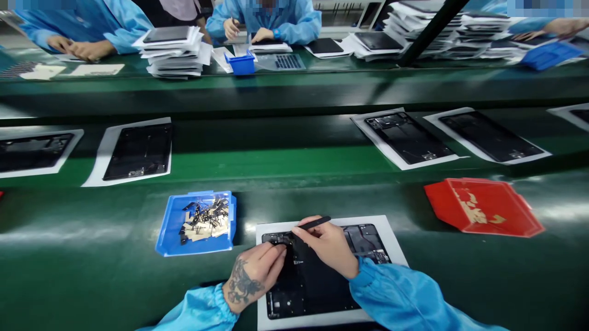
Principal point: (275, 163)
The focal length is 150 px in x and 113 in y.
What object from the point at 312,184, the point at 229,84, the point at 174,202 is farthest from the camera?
the point at 229,84

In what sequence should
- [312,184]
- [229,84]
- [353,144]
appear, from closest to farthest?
1. [312,184]
2. [353,144]
3. [229,84]

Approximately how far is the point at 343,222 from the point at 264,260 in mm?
188

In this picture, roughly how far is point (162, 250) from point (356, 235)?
1.214 feet

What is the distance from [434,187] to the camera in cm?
34.0

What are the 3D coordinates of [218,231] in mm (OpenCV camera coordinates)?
(-118, 185, 301)

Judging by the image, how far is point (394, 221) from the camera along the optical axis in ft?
1.063

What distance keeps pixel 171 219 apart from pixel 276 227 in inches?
8.24

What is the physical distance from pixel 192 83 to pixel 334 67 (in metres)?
0.663

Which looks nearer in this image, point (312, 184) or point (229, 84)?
point (312, 184)

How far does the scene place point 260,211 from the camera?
0.340 m

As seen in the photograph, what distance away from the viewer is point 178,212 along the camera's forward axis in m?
0.305

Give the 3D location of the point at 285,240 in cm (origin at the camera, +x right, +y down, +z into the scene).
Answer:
(1.9, 20.6, 29.9)

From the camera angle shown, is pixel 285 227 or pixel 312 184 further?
pixel 312 184

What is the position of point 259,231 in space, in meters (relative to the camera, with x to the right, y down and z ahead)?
(-0.035, 0.190, 0.310)

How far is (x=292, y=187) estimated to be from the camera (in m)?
0.367

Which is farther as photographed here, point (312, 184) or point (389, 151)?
point (389, 151)

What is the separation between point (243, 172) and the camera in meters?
0.397

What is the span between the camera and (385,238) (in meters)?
0.298

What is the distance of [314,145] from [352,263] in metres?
0.382

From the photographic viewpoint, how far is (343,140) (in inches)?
19.45

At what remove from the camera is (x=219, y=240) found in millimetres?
296

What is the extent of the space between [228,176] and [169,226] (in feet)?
0.578
